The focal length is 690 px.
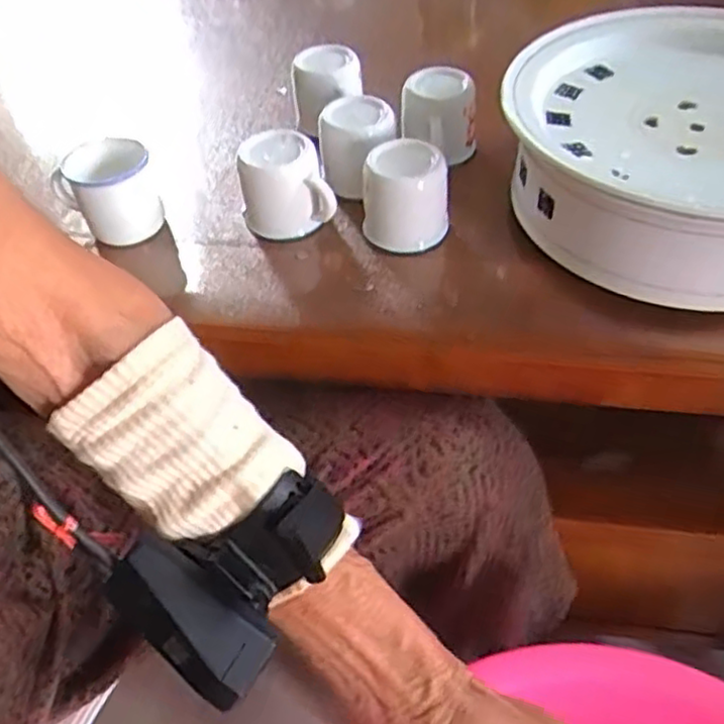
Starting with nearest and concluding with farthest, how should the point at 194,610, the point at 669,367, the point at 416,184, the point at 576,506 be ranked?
the point at 194,610
the point at 669,367
the point at 416,184
the point at 576,506

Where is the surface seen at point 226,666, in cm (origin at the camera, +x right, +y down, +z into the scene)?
(-5.2, 11.6, 26.4)

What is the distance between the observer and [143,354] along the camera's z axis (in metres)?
0.281

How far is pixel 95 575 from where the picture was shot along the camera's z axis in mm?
396

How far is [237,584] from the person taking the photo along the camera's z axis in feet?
0.936

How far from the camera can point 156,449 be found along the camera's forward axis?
286 mm

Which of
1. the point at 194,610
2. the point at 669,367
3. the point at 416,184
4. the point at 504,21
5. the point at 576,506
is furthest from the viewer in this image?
the point at 504,21

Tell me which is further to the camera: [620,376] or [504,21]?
[504,21]

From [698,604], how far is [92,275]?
1.858 feet

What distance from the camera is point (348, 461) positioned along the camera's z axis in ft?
1.255

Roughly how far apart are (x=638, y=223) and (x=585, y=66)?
0.168 metres

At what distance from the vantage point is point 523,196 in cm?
42.2

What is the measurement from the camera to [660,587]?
1.937 feet

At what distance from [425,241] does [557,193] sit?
0.294ft

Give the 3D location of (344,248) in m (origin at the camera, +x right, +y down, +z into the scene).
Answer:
(-0.011, -0.074, 0.458)

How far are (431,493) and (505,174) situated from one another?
24.1 centimetres

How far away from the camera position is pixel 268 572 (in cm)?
29.5

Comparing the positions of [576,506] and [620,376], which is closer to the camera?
[620,376]

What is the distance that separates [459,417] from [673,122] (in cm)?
22.2

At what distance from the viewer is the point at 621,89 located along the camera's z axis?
451 millimetres

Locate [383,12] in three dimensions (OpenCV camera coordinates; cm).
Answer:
(3.0, -50.1, 99.9)

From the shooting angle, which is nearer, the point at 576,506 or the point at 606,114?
the point at 606,114

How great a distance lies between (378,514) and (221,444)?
12.9 cm
